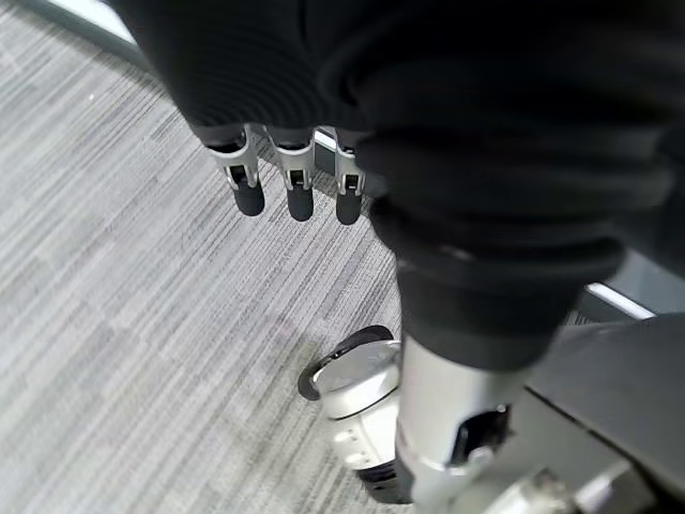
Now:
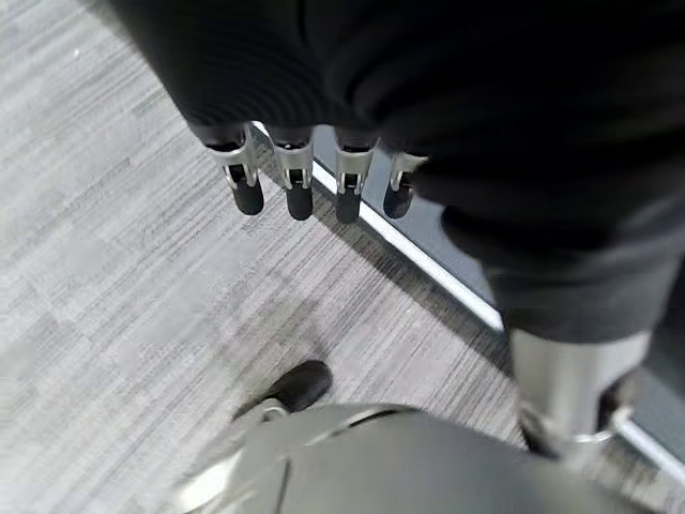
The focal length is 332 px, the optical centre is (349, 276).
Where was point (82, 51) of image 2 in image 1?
[97, 95]
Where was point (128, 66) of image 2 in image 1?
[141, 100]
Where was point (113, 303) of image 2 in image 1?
[163, 305]
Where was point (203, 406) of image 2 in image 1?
[262, 385]
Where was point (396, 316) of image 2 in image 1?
hidden
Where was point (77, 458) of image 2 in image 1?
[149, 455]
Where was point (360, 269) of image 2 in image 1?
hidden
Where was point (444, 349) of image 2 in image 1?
hidden
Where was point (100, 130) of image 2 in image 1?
[126, 157]
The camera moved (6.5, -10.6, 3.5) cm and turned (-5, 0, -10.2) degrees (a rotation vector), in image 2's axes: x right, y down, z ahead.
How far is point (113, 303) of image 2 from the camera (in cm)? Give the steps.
Same point in image 1: (163, 305)
Lens distortion: small
Without the rotation = (163, 305) rotated by (5, 0, 10.2) degrees = (163, 243)
Disparity in y = 243 − 303 = -60 px
Pixels from centre = 243 − 276 = -33 px
Depth = (focal length × move down − pixels from centre × move ahead) ÷ disparity = (332 × (-10.6) − (-33) × 3.5) ÷ (-60) = (-3519.2 − (-115.5)) ÷ (-60) = -3403.7 ÷ (-60) = 56.7 cm
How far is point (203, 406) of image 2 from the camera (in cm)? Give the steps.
Same point in image 1: (262, 385)
Lens distortion: small
Without the rotation = (262, 385) rotated by (5, 0, 10.2) degrees = (249, 337)
Disparity in y = 337 − 406 = -69 px
Pixels from centre = 337 − 276 = 61 px
Depth = (focal length × move down − pixels from centre × move ahead) ÷ disparity = (332 × (-10.6) − 61 × 3.5) ÷ (-69) = (-3519.2 − 213.5) ÷ (-69) = -3732.7 ÷ (-69) = 54.1 cm
